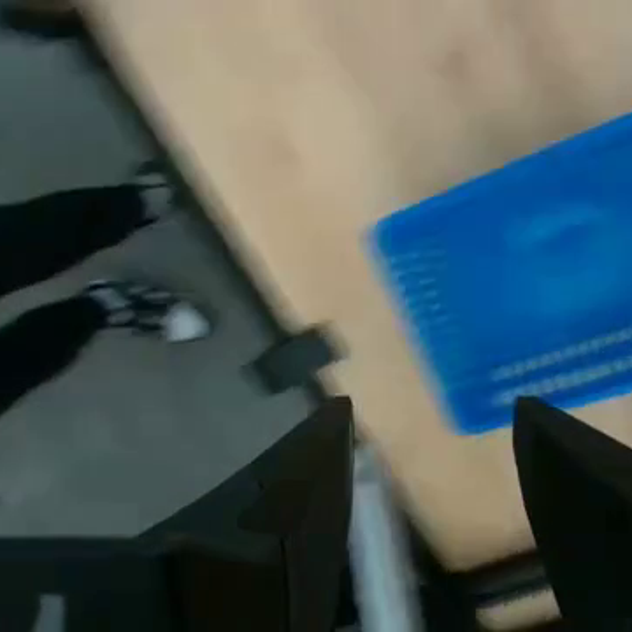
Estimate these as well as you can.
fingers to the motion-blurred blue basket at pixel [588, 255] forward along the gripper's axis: 18.9 centimetres
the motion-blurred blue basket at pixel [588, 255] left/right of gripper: right
